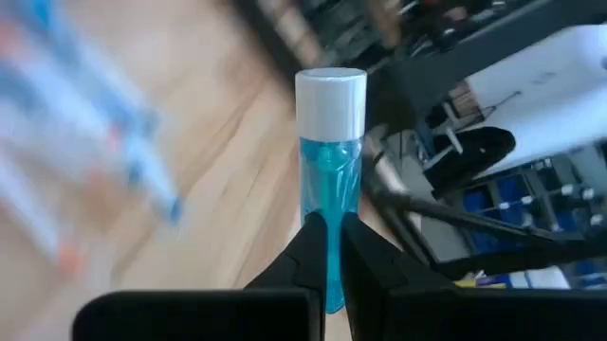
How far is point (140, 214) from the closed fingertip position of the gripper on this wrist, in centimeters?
15.7

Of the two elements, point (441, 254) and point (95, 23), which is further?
point (441, 254)

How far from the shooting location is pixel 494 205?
15.269ft

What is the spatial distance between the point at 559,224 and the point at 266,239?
5598mm

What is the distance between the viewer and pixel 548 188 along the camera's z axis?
4350 millimetres

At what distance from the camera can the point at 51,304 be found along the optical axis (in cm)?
15.5

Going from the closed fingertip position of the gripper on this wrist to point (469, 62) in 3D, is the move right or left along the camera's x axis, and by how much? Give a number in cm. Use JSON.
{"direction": "right", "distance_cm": 18.7}

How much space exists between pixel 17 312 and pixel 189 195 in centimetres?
11.9

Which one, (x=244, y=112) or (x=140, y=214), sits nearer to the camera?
(x=140, y=214)

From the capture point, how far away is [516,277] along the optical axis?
14.80 inches

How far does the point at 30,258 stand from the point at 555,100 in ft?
17.097

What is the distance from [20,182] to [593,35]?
5.454 m

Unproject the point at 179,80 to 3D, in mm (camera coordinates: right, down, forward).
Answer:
(-115, -85, 280)

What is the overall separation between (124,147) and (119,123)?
0.019m

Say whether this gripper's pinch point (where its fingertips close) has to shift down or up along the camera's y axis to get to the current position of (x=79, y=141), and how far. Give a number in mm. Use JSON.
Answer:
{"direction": "up", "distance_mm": 39}

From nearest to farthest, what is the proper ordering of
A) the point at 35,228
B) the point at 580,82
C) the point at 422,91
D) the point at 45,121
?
the point at 35,228 → the point at 45,121 → the point at 422,91 → the point at 580,82

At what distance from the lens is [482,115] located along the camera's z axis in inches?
188.52

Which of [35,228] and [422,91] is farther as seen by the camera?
[422,91]

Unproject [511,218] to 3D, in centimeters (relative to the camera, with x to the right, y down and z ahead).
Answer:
(311.8, 68.0, 460.5)

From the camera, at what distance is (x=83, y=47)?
21.7cm

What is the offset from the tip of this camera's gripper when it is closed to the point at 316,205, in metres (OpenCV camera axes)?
(-0.006, -0.008, 0.000)

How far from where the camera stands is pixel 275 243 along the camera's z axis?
1.000 ft

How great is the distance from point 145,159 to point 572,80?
5.280 m

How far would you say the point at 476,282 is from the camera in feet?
1.317

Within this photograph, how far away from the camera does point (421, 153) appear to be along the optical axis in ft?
9.646

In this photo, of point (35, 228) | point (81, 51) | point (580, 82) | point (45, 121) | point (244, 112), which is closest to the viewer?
point (35, 228)

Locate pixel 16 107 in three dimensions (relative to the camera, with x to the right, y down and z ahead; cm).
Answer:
(-16.4, -3.7, 17.3)
